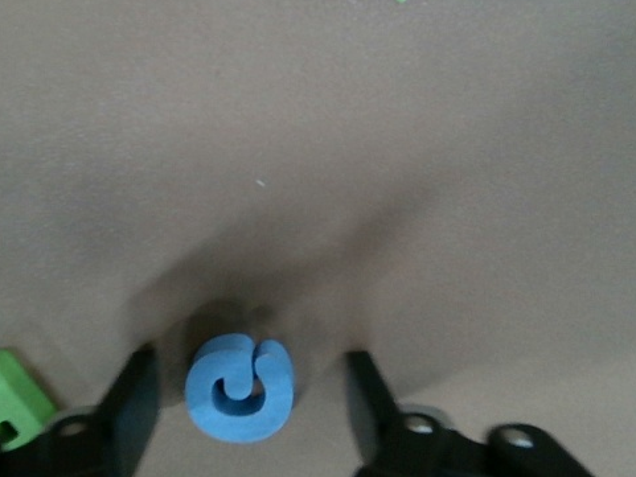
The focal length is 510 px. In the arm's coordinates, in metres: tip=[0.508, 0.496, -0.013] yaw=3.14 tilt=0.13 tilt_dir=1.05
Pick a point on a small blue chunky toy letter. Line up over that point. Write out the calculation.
Small blue chunky toy letter: pixel (238, 389)
Going straight down, the gripper lands at: (252, 371)
Offset right in the picture ≈ -0.001 m
Offset up in the picture ≈ 0.008 m (measured in the arm's xy plane; from this camera angle, the point appears below the landing spot)
Picture right, in the arm's axes = (cos(yaw), sin(yaw)) = (cos(3.14), sin(3.14)) = (-1.000, 0.002)
Picture up, in the arm's axes = (-sin(yaw), cos(yaw)) = (-0.002, -1.000)
Move = offset right × picture right + offset up × picture up = -0.001 × (-1.000, 0.002) + 0.008 × (-0.002, -1.000) = (0.001, -0.008) m
New position = tip + move = (0.508, 0.496) + (0.001, -0.008) = (0.509, 0.488) m
Length of the move = √(0.001² + (-0.008)²) = 0.008 m
Already lined up (within 0.02 m)? 0.008 < 0.02, so yes
